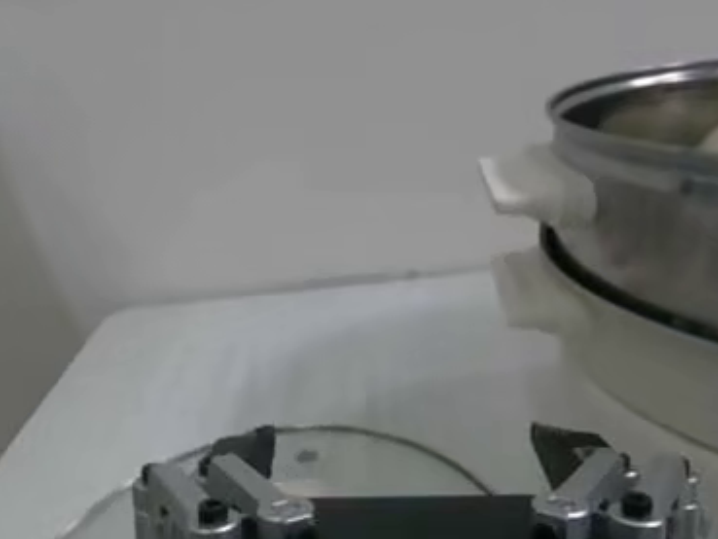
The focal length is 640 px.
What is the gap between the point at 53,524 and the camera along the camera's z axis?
1.328 ft

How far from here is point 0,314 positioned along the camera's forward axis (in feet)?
2.322

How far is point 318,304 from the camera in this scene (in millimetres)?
650

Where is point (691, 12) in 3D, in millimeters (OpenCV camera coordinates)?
(310, -239, 591)

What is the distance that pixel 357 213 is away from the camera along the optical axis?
0.666 m

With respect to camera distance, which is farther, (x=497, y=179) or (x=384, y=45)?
(x=384, y=45)

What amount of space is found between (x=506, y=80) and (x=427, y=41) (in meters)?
0.086

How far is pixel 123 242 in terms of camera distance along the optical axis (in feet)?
2.223

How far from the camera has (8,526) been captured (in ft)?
1.338

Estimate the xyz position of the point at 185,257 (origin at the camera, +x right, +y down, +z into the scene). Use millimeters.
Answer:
(-184, -12, 684)

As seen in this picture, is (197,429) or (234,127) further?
(234,127)

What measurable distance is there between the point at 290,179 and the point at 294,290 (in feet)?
0.388

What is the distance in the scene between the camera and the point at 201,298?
2.292 ft

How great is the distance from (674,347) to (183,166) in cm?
51.2

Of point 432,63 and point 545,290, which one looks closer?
point 545,290

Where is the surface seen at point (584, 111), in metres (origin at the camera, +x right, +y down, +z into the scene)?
(0.133, -0.093, 0.375)

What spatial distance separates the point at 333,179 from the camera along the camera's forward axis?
2.144ft

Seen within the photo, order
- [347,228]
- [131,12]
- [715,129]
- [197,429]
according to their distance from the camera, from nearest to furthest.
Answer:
[715,129], [197,429], [131,12], [347,228]

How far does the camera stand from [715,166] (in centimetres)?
22.4

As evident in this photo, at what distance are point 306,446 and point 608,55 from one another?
45.6 centimetres

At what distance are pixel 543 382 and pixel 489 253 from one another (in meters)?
0.224

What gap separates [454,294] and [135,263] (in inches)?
13.33

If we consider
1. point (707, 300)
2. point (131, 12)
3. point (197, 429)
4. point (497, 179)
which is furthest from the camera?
point (131, 12)
